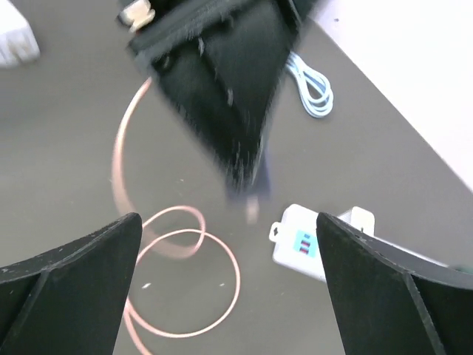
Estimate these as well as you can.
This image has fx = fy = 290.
Operator: Can you see if the power strip located at x=18, y=44 is left of the fingertips? Return JSON.
Robot: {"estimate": true}
Operator: How far does the arm still need to advance before the fingertips are even with the power strip located at x=18, y=44? (Unit: mm) Return JSON.
Robot: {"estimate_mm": 312}
